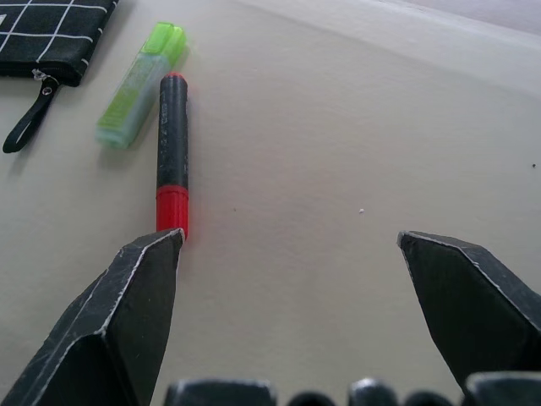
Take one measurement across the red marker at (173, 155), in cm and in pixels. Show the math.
True span: about 1.6 cm
Endpoints: (158, 155), (187, 155)
Apparent span = 187 - 158 = 29 px
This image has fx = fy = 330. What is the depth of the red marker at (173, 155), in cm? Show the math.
Depth = focal length * true span / apparent span = 330 * 1.6 / 29 = 18.2 cm
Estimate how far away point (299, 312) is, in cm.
14.7
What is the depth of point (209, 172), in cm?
18.9
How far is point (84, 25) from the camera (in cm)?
24.6
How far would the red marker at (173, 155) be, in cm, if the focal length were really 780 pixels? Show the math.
Depth = focal length * true span / apparent span = 780 * 1.6 / 29 = 43.0 cm
